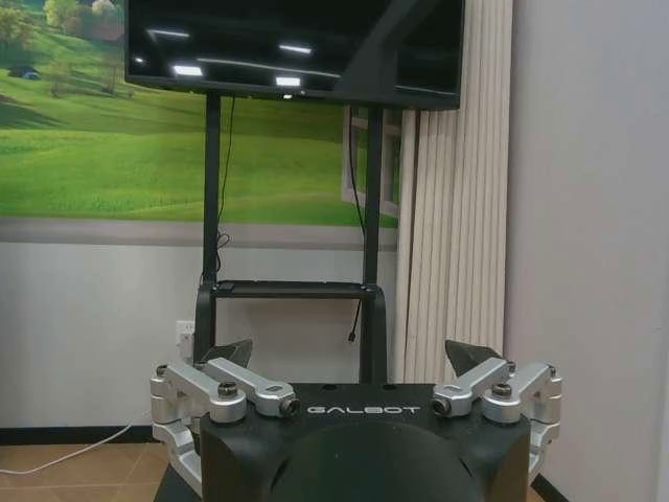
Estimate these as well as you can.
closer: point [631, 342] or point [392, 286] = point [631, 342]
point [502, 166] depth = 1.36 meters
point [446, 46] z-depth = 1.22 meters
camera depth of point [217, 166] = 1.26 meters
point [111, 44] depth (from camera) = 1.32 meters
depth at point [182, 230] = 1.39 meters
